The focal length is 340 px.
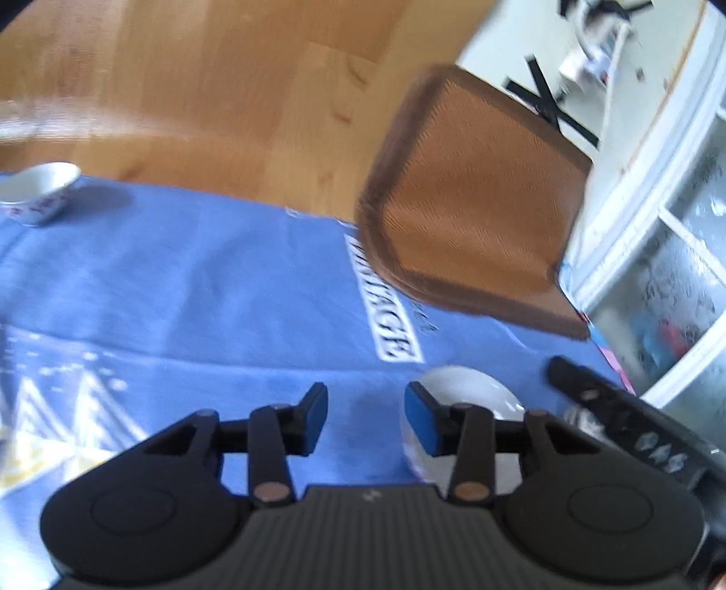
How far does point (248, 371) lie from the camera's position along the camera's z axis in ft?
0.62

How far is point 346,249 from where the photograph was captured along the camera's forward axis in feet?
1.09

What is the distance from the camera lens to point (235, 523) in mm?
48

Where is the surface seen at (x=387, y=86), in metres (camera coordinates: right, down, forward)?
(0.019, -0.267, 0.335)

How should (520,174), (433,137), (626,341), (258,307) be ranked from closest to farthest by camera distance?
(258,307) < (433,137) < (520,174) < (626,341)

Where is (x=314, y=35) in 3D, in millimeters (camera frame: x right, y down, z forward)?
(-63, -304, 275)

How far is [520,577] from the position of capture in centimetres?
3.6

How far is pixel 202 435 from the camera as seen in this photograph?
79 millimetres

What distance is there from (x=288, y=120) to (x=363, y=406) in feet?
1.09

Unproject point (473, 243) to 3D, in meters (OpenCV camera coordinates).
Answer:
(0.144, -0.096, 0.456)

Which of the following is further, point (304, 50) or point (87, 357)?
point (304, 50)

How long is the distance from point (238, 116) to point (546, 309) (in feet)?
1.50

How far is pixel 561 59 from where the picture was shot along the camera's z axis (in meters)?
0.32

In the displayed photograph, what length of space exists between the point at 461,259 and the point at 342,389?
265 mm

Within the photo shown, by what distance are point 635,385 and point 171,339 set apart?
2.286ft

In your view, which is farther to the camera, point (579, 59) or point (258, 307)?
point (579, 59)

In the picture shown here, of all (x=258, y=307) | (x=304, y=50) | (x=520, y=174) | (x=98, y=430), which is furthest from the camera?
(x=520, y=174)

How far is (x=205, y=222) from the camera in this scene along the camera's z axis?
0.28 metres

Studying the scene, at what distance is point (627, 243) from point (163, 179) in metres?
0.76

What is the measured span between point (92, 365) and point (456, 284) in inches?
12.98

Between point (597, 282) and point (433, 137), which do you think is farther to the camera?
point (597, 282)

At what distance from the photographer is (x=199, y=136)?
325 millimetres

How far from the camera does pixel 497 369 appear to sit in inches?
10.54
